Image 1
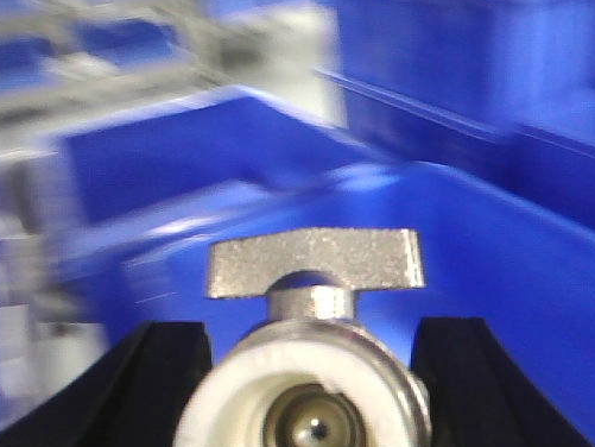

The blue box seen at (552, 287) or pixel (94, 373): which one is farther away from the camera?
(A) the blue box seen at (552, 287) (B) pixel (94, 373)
A

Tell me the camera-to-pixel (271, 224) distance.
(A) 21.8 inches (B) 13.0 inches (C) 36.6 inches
A

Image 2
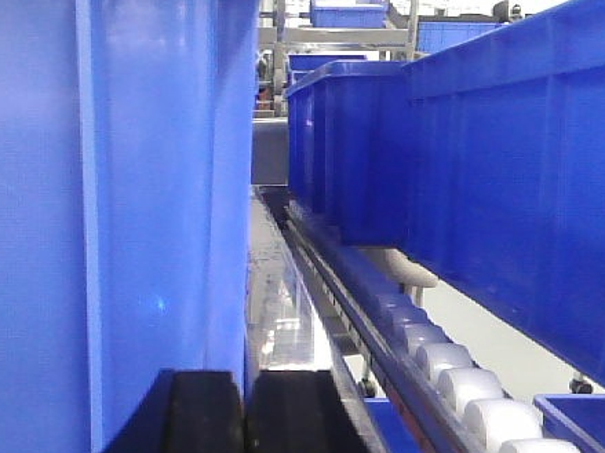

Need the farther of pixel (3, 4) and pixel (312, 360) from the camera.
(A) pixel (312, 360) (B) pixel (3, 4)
A

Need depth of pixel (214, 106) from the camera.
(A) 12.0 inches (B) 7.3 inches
B

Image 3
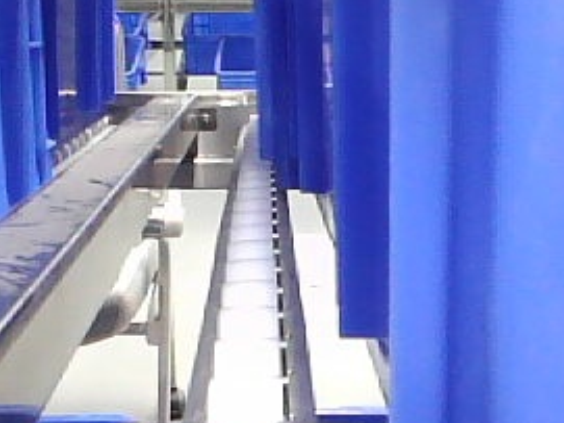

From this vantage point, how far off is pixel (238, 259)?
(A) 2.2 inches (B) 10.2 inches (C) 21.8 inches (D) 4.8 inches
C

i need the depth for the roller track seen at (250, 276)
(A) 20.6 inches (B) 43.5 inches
A

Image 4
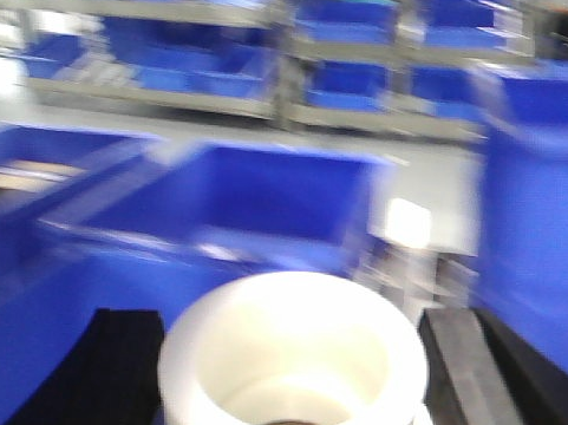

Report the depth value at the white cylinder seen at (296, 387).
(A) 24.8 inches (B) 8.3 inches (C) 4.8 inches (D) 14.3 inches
C

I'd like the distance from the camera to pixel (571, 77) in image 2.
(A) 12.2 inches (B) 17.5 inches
A

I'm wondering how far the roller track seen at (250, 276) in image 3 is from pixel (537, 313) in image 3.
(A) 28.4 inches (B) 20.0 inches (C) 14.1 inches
C

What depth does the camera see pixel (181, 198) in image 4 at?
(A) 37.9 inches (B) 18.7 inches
A

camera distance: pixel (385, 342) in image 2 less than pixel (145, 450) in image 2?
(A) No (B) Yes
A

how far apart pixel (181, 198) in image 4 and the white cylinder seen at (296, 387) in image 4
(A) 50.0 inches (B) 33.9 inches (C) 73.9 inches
B

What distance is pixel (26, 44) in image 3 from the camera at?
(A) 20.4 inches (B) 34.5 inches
A

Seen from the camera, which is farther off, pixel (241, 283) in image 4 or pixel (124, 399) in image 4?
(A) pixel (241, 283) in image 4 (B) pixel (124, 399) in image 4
A

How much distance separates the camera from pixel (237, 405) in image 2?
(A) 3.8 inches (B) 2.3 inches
A

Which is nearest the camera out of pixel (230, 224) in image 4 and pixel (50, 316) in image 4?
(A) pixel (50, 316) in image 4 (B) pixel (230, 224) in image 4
A

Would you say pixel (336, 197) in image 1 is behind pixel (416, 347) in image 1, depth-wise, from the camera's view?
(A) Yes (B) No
A

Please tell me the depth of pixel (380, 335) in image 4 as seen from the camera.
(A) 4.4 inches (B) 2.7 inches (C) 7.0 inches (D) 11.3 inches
A

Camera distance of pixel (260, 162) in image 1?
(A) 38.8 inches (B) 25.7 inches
A

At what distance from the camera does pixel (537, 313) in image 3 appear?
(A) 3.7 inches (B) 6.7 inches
B

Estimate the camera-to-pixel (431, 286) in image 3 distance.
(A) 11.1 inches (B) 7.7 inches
B

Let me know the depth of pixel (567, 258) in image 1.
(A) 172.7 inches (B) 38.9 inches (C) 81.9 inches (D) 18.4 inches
D

